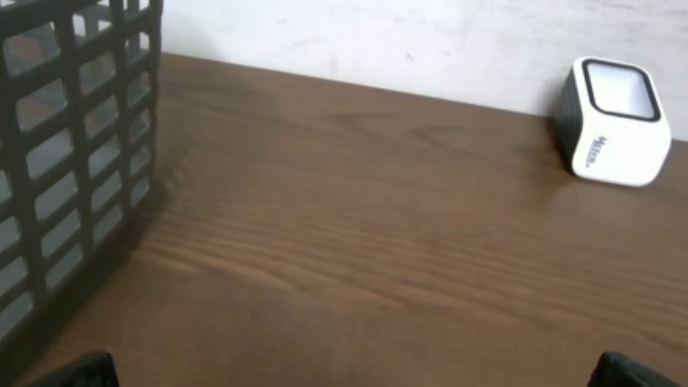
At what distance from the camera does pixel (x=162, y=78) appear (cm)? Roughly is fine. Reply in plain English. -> I'd say 54 cm.
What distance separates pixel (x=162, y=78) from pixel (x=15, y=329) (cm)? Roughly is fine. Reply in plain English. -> Somewhere around 38 cm.
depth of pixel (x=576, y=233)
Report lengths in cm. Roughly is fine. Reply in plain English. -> The camera is 41 cm from pixel (x=576, y=233).
